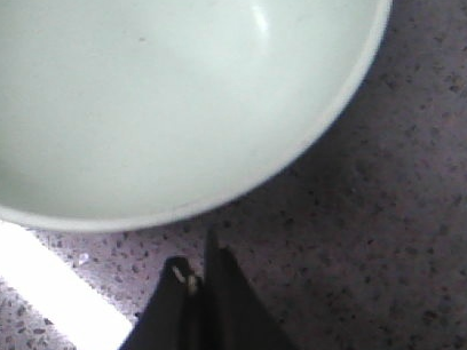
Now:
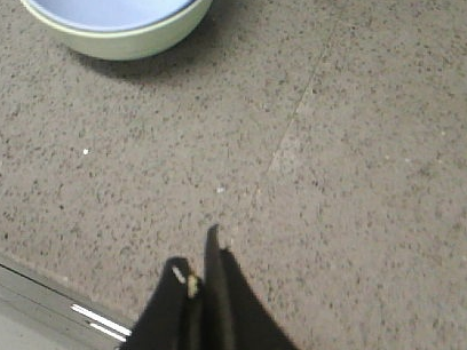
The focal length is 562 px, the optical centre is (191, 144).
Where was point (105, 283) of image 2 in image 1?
out of view
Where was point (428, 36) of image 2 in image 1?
out of view
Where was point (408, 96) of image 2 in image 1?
out of view
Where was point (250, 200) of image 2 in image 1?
out of view
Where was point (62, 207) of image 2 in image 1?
out of view
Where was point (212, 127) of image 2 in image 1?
out of view
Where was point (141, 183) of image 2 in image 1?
out of view
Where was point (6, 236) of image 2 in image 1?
out of view
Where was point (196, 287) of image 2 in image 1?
on the gripper
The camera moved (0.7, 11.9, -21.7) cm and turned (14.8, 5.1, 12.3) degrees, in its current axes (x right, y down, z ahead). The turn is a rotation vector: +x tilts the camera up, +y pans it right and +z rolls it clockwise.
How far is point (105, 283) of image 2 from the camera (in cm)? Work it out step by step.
Same point in image 1: out of view, so can't triangulate
Estimated depth ≈ 30.9 cm
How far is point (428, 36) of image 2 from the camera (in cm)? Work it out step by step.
Same point in image 1: out of view, so can't triangulate
Estimated depth ≈ 37.8 cm
